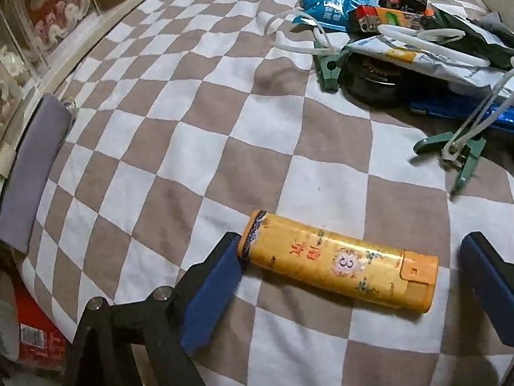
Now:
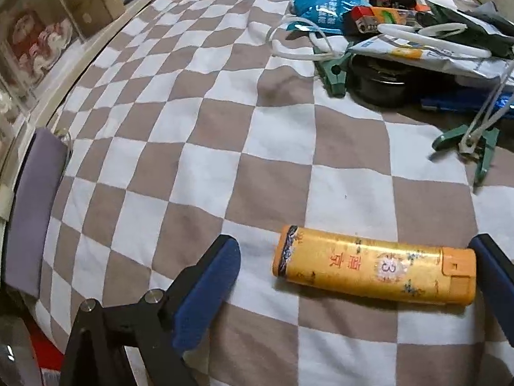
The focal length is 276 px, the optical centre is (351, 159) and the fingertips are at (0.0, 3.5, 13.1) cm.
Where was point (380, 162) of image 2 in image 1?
[359, 160]
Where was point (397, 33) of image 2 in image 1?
[395, 35]
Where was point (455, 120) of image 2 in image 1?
[443, 126]
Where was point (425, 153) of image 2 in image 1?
[407, 155]
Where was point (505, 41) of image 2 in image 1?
[505, 52]
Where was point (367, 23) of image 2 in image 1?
[369, 22]
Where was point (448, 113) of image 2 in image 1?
[436, 118]
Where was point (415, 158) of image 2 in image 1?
[396, 159]
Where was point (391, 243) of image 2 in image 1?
[354, 239]
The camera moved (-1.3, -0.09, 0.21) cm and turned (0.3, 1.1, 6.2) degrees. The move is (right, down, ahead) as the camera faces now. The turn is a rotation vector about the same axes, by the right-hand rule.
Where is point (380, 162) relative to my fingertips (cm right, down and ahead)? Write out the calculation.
In image 1: (359, 160)
Lens distortion: small
Corrected for the turn = (359, 160) rotated by (-0.3, -1.1, -6.2) degrees = (354, 161)
Parallax in x = 354 − 380 = -26 px
Pixels from centre = 354 − 351 = 3 px
Depth = (focal length × move right − pixels from centre × move ahead) ÷ parallax = (276 × (-1.3) − 3 × 0.21) ÷ (-26) = (-358.8 − 0.63) ÷ (-26) = -359.43 ÷ (-26) = 13.8 cm
Right of the camera = (x − centre x) × depth ÷ focal length = (380 − 351) × 13.8 ÷ 276 = 1.5 cm
Down from the camera = (y − centre y) × depth ÷ focal length = (162 − 159) × 13.8 ÷ 276 = 0.2 cm
Offset = (right, down, depth) − fingertips = (1.5, 0.2, 13.8) − (0.0, 3.5, 13.1) = (1.5, -3.3, 0.7) cm
Would the fingertips close on that exact spot? no
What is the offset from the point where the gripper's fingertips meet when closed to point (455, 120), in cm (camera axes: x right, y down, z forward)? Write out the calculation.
In image 1: (443, 126)
Lens distortion: too large to triangulate
Depth by eye ≈ 15.5 cm
Right of the camera ≈ 6.2 cm
Down from the camera ≈ -2.3 cm
Offset = (right, down, depth) − fingertips = (6.2, -2.3, 15.5) − (0.0, 3.5, 13.1) = (6.2, -5.8, 2.4) cm
Would the fingertips close on that exact spot? no
